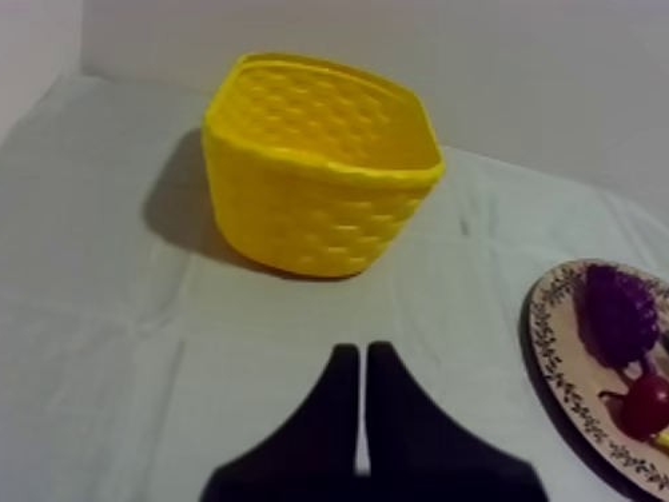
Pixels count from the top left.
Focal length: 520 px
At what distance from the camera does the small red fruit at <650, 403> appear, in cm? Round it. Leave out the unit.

34

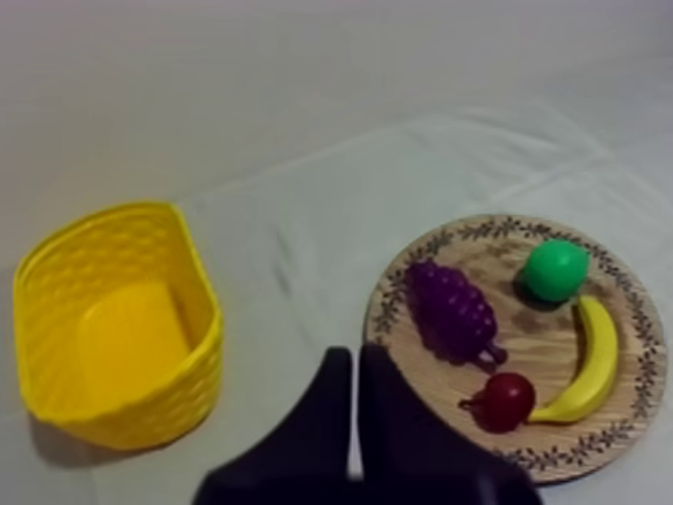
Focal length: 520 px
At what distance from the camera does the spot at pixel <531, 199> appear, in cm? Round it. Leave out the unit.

64

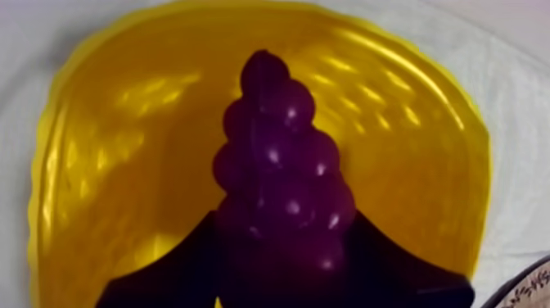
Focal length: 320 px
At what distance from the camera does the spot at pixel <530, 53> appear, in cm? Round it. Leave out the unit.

25

